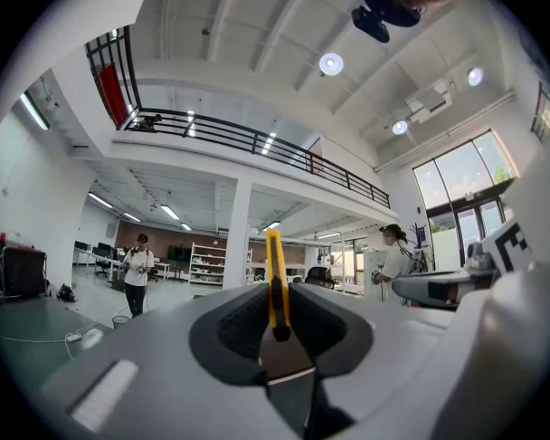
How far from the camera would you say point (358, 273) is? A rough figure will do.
496cm.
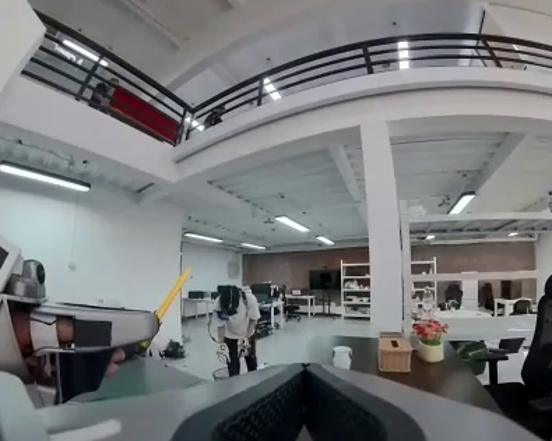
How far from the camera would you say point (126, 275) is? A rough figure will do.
308cm.
